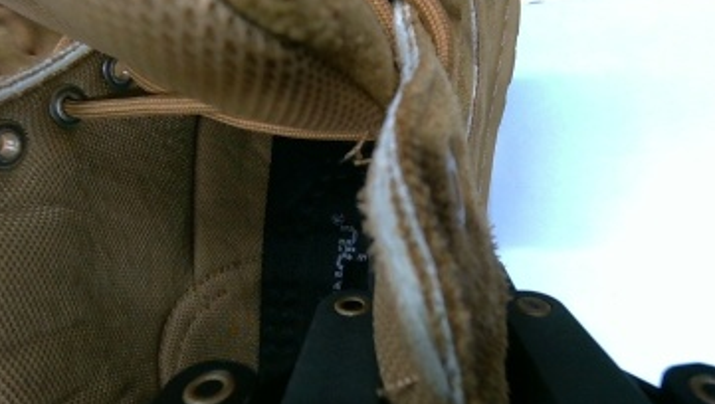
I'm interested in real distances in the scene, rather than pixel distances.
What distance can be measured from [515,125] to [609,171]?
8.0 cm

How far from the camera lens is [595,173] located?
0.329 meters

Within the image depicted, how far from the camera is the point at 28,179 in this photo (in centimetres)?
7.7

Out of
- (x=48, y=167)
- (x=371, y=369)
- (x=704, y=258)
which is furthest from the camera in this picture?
(x=704, y=258)

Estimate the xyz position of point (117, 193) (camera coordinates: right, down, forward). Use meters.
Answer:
(-0.052, -0.002, 0.097)

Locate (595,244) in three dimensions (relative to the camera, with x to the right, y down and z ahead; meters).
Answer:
(0.187, 0.034, 0.328)

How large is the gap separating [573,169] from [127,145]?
32.4 cm

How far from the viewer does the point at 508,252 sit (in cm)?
34.5

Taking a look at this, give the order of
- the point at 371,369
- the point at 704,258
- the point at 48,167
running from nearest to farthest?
1. the point at 371,369
2. the point at 48,167
3. the point at 704,258

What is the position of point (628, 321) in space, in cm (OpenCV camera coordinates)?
(21.1, 9.3, 32.0)

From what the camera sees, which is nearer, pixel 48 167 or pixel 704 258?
pixel 48 167

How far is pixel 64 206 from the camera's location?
83mm

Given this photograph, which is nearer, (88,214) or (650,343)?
(88,214)

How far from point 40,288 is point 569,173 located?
0.343m

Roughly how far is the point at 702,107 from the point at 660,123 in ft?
0.099

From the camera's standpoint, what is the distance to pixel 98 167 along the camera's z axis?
92 millimetres

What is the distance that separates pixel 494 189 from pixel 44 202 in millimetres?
318

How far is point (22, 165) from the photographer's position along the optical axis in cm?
7.6

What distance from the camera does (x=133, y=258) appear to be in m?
0.100

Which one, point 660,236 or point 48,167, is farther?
point 660,236

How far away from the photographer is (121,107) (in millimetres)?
86

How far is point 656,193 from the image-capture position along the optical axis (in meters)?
0.316

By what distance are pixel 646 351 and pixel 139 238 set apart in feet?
1.190
